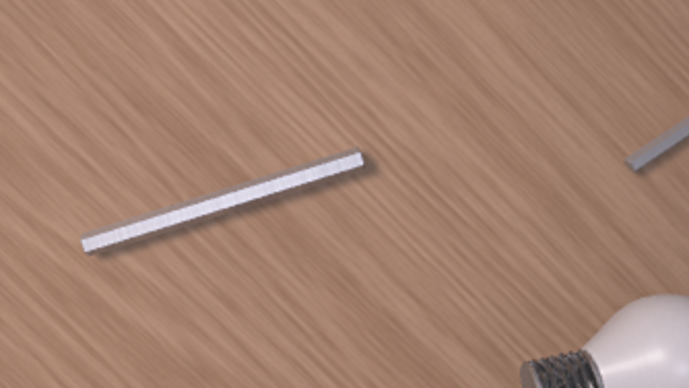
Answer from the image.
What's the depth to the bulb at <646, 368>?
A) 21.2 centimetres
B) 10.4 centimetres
A)
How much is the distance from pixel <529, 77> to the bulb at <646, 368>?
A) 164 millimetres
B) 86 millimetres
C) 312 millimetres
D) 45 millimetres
B)
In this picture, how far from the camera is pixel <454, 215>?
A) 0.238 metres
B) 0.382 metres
A)
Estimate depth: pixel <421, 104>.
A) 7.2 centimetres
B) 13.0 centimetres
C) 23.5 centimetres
C)
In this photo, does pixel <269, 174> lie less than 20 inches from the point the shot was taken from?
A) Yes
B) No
A)
